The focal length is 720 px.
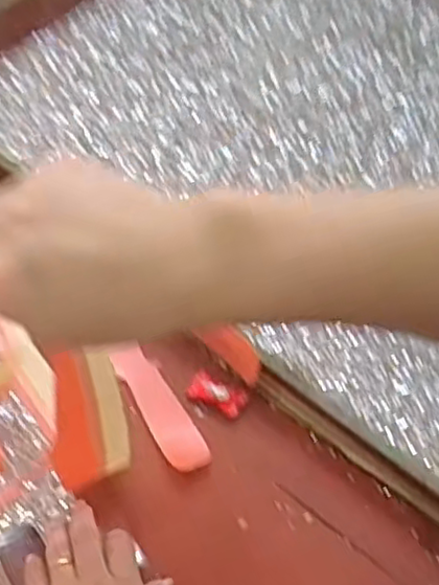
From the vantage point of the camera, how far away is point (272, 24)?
982 mm

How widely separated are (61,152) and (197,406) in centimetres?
34.2

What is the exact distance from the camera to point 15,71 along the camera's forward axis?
2.936ft

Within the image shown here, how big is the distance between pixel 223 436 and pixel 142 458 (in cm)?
7.1

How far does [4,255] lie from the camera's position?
0.265 meters

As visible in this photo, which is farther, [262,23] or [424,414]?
[262,23]

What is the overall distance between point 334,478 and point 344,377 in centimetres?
8.9

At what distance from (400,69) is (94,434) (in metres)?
0.638

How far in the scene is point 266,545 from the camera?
0.547 m

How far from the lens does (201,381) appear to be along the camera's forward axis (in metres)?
0.633

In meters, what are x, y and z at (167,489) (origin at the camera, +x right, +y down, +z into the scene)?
(-0.043, 0.162, 0.575)

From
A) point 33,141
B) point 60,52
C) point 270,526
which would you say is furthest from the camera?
point 60,52

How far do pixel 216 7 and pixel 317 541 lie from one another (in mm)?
725

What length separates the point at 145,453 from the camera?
59.5cm

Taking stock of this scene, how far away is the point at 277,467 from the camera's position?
58.6cm

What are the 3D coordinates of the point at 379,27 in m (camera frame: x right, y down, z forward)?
(0.201, -0.326, 0.960)

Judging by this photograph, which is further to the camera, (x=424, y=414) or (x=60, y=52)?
(x=60, y=52)

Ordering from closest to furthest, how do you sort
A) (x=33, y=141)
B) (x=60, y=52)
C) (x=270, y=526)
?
1. (x=270, y=526)
2. (x=33, y=141)
3. (x=60, y=52)

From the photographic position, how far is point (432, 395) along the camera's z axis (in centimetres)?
62.4

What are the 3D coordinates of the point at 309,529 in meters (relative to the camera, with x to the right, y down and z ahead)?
(0.072, 0.187, 0.551)

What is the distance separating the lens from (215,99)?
0.881m

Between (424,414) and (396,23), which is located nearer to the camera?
(424,414)

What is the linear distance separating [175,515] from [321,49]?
640 mm
